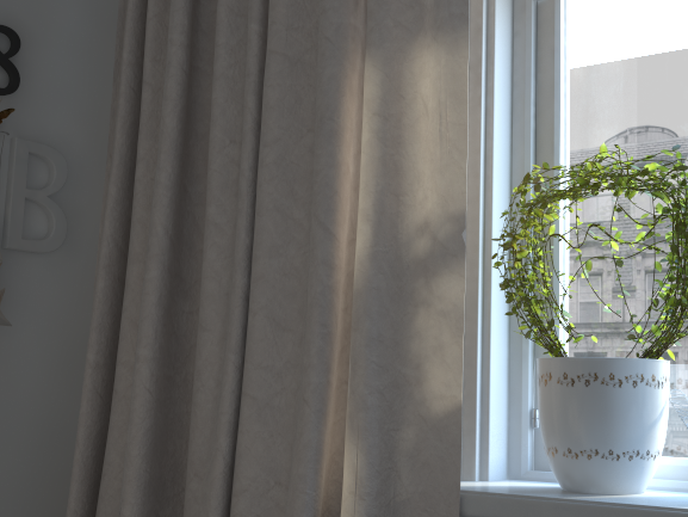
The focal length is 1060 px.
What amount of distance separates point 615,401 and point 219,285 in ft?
2.45

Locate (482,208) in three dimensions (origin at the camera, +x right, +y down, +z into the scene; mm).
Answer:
(250, -90, 1895)

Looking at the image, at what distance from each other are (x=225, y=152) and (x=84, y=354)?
2.32ft

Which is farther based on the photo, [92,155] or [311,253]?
[92,155]

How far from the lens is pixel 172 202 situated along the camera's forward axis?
2.01 m

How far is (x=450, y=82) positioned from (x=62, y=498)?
4.29ft

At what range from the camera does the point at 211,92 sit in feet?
6.94

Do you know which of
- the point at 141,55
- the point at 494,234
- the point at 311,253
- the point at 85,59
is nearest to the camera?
the point at 311,253

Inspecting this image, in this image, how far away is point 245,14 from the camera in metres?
2.04

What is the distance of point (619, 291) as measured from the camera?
1847 mm

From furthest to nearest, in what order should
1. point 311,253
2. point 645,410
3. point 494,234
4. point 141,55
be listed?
1. point 141,55
2. point 494,234
3. point 311,253
4. point 645,410

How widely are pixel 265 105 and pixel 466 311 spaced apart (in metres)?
0.51

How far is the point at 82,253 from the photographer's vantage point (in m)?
2.45

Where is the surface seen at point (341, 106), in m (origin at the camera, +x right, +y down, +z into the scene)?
(0.00, -0.26, 1.79)

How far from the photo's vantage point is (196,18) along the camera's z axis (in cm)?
213

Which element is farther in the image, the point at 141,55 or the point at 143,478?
the point at 141,55

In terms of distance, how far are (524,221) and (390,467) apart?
0.46 m

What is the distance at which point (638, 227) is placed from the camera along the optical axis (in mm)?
1716

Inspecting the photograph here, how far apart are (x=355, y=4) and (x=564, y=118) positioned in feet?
1.48

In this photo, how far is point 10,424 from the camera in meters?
2.28

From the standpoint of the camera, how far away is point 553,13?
6.47ft

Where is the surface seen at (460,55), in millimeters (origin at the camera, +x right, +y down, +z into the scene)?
(191, -331, 1710)

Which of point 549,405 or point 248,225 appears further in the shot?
point 248,225
